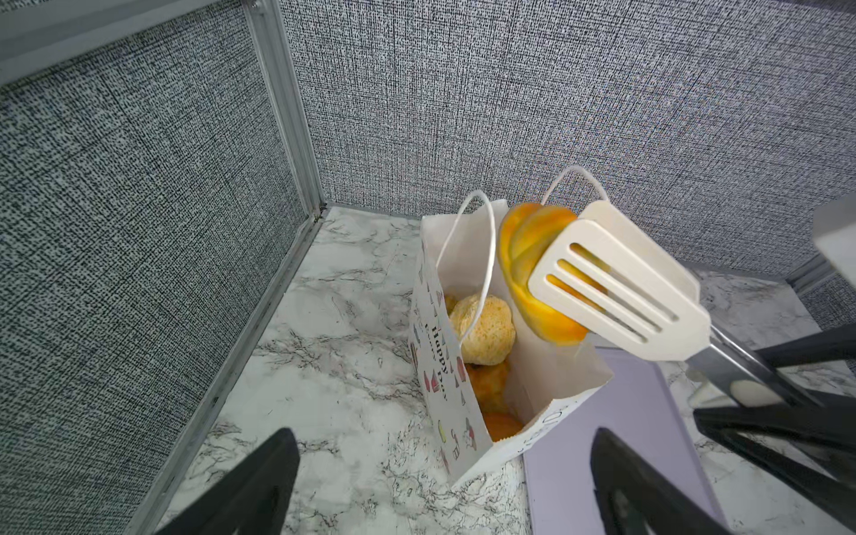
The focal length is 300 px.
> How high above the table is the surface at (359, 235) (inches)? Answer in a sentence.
It's 0.0 inches up.
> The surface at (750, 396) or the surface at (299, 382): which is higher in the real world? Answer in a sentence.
It's the surface at (750, 396).
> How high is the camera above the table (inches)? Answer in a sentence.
The camera is at 19.0 inches.
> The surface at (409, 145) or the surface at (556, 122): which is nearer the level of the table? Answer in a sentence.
The surface at (409, 145) is lower.
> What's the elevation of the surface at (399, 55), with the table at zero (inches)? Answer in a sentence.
It's 11.9 inches up.
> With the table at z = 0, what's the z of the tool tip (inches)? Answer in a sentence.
The tips are 14.9 inches up.
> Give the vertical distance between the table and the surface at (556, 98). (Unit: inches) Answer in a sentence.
Its height is 10.7 inches.
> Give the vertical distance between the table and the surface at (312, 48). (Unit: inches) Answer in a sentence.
Its height is 11.5 inches.
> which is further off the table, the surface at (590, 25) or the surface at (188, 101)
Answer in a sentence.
It's the surface at (590, 25).
